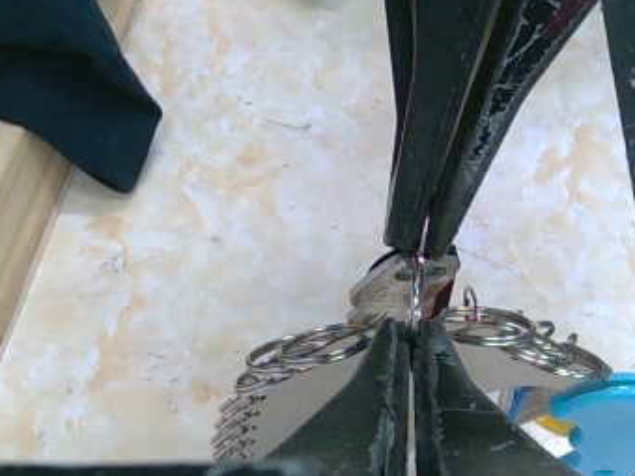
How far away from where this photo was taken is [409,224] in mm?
143

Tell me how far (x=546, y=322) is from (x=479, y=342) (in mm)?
187

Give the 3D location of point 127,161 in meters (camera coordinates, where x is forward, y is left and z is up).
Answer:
(0.394, 0.097, 0.040)

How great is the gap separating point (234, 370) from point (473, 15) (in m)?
0.250

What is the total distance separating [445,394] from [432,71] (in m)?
0.056

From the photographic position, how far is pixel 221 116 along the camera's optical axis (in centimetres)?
43.1

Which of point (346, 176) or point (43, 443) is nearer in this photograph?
point (43, 443)

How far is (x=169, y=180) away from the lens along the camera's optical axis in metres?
0.408

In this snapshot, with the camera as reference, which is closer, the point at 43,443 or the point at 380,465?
the point at 380,465

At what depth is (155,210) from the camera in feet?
1.306

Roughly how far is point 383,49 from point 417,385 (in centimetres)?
36.6

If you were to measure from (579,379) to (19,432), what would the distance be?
26.5 cm

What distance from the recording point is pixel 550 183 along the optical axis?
14.84 inches

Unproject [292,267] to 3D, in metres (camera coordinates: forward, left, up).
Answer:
(0.367, 0.012, -0.015)

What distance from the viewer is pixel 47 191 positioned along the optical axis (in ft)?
1.290

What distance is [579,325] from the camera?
0.329 meters

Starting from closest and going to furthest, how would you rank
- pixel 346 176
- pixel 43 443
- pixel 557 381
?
pixel 557 381, pixel 43 443, pixel 346 176

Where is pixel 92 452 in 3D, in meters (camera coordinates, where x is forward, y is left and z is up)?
(0.326, 0.096, -0.093)

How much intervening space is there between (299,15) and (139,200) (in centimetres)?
16.4

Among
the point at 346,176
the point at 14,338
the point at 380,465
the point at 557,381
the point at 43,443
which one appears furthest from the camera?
the point at 346,176

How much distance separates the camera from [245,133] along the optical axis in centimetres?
42.2

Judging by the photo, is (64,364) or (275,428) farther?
(64,364)

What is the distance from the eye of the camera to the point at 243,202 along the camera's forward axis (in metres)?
0.394
